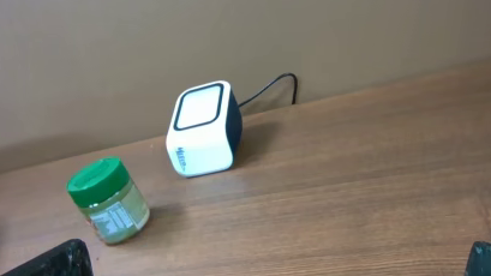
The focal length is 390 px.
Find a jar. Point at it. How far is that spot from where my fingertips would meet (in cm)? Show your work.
Where the fingertips would meet: pixel (277, 259), depth ≈ 9.5 cm
Jar: pixel (102, 189), depth ≈ 42.6 cm
Forward = object depth - fingertip depth = 42.6 - 9.5 = 33.1 cm
Right of the fingertips ≈ -19.2 cm
Down from the fingertips ≈ 4.5 cm
Total distance = √(forward² + right² + down²) = √(33.1² + (-19.2)² + 4.5²) = 38.5 cm
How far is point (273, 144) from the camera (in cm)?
55.1
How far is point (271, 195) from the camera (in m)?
0.444
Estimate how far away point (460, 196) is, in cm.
35.1
